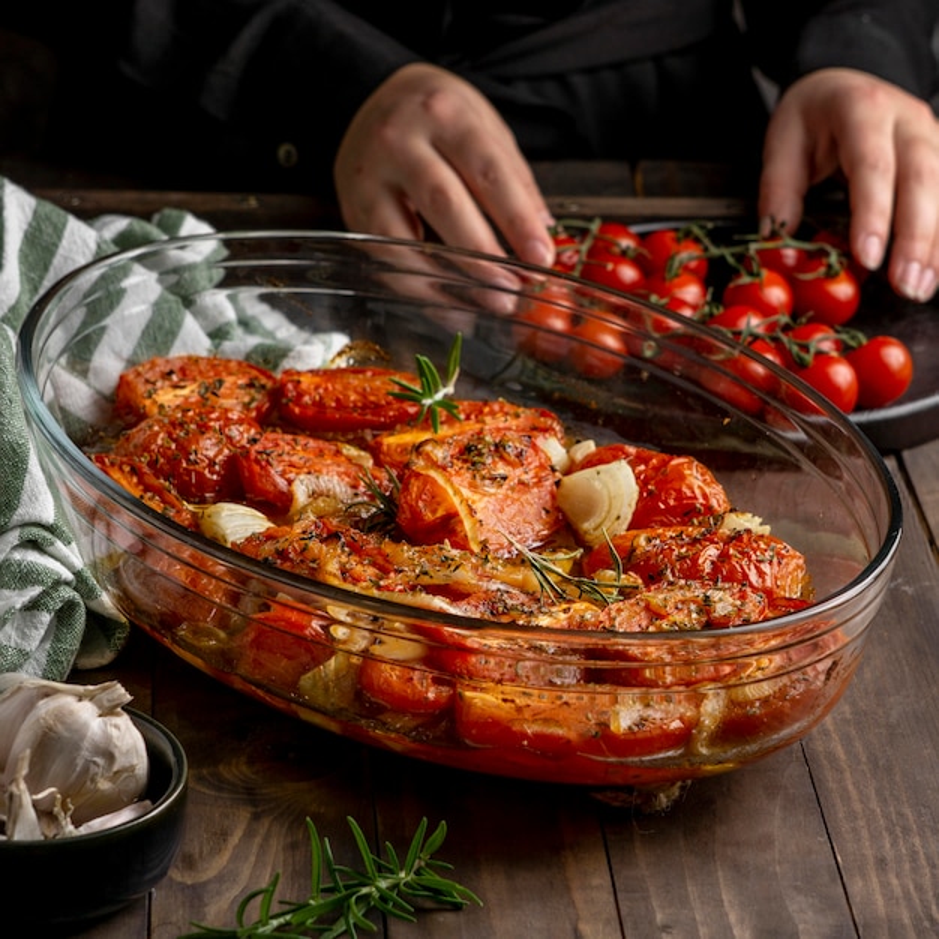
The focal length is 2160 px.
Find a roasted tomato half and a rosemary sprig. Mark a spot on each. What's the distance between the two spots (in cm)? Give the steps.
Roasted tomato half: pixel (192, 387), depth ≈ 77.8 cm
Rosemary sprig: pixel (575, 582), depth ≈ 67.6 cm
Difference in the image plane ≈ 14.7 cm
Depth difference = 77.8 − 67.6 = 10.2 cm
Straight-line distance = √(difference in the image plane² + depth difference²) = √(14.7² + 10.2²) = 17.9 cm
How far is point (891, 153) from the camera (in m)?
1.000
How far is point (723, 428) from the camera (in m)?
0.795
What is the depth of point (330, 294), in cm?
84.9
